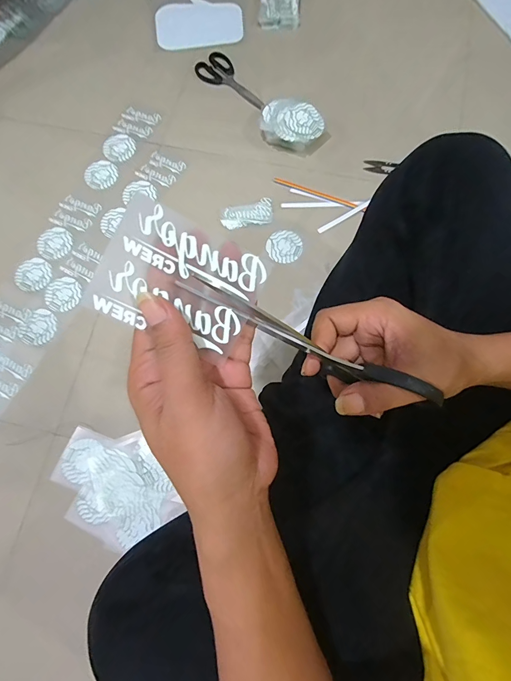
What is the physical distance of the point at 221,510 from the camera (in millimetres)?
198

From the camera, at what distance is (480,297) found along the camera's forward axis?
0.411 meters

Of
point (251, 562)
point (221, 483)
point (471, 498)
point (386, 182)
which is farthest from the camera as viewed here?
point (386, 182)

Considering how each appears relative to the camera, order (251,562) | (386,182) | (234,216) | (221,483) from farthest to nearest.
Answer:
(234,216) > (386,182) > (251,562) > (221,483)

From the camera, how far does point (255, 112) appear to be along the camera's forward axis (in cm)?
74.4

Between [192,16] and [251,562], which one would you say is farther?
[192,16]

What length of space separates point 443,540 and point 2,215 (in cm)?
106.2

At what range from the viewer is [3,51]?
797mm

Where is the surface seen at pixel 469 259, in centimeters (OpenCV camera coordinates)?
(24.1, -9.2, 40.0)

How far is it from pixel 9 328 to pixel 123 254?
566 millimetres

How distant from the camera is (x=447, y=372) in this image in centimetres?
25.7

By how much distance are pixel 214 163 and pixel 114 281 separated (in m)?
0.616

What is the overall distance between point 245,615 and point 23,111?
3.268 ft

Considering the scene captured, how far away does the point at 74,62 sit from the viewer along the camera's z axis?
770mm

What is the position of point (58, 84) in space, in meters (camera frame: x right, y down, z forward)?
(-0.428, -0.559, 0.771)

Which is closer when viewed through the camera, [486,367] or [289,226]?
[486,367]

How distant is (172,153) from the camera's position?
728mm

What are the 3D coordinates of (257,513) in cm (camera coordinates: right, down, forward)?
(0.1, 10.9, 22.3)

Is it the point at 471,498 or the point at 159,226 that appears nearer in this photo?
the point at 159,226

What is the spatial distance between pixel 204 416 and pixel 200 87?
2.748ft

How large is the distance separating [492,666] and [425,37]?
107.7cm

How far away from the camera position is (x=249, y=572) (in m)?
0.219

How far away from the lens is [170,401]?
193 mm
